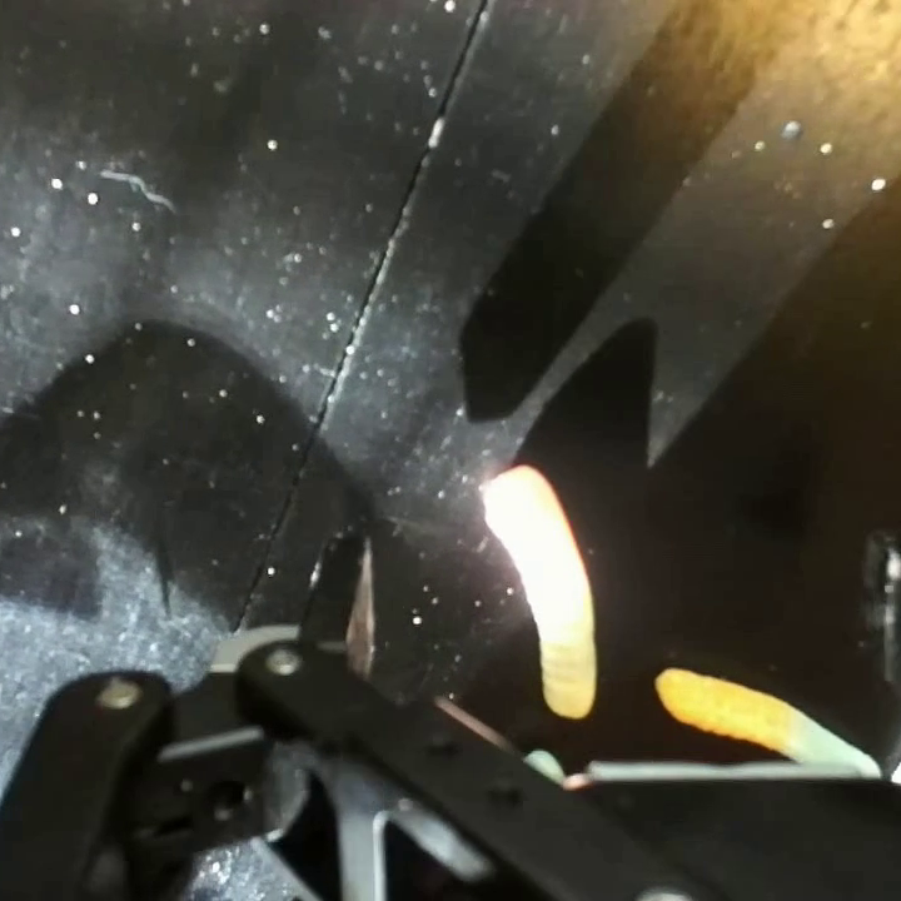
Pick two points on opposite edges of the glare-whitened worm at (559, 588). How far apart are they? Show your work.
Real size: about 1.2 cm
Edges: (527, 599), (589, 579)
Size in the image = sqrt((589 - 527)^2 + (599 - 579)^2) = 65 px
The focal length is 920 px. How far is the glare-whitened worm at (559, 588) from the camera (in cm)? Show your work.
Distance = focal length * real size / size in the image = 920 * 1.2 / 65 = 17.0 cm
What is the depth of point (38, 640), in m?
0.174
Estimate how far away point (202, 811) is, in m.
0.114
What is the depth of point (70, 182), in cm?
14.4
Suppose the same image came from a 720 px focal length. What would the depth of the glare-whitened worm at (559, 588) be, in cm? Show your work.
Distance = focal length * real size / size in the image = 720 * 1.2 / 65 = 13.3 cm
